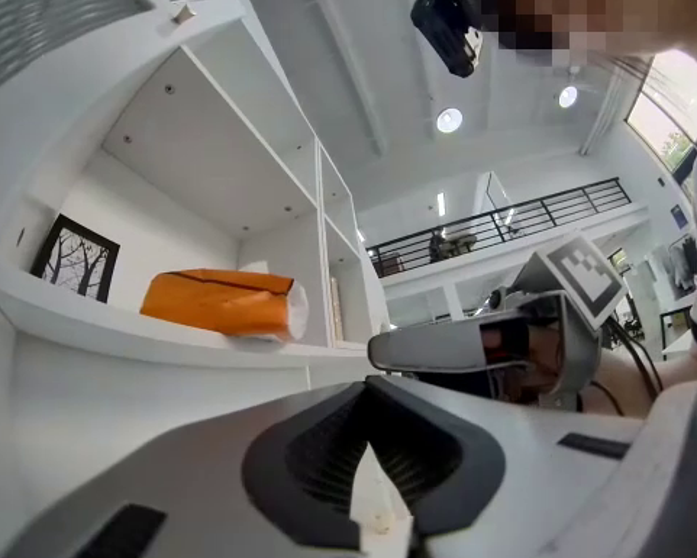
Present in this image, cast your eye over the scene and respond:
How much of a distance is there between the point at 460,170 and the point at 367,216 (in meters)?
2.201

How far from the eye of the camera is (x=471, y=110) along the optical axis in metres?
3.173

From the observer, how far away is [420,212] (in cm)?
471.9

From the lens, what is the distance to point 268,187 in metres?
0.392

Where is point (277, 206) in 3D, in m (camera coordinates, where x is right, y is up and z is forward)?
(-0.152, 0.155, 0.443)

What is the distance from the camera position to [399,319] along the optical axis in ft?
16.826

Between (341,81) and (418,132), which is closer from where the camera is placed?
(341,81)

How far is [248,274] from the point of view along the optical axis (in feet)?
0.738

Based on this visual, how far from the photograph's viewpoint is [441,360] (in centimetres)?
12.2

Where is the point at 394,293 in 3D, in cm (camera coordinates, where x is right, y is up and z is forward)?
(78.1, -24.5, 362.0)

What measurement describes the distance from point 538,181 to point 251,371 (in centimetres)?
582.2

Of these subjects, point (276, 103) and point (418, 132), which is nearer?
point (276, 103)

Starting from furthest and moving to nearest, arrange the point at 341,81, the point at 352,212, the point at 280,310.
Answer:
the point at 341,81, the point at 352,212, the point at 280,310

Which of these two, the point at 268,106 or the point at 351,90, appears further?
the point at 351,90

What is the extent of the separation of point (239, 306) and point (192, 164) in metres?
0.301

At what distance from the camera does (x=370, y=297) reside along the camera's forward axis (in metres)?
0.680

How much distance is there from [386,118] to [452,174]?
1760 mm

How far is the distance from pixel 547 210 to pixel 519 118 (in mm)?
2029

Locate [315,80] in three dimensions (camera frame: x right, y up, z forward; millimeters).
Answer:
(-534, 3092, 2681)

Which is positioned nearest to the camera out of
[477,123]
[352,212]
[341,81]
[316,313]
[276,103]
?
[316,313]

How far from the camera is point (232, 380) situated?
406 millimetres

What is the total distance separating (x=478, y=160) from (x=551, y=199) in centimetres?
178.0

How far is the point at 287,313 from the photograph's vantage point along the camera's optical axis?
0.197 metres
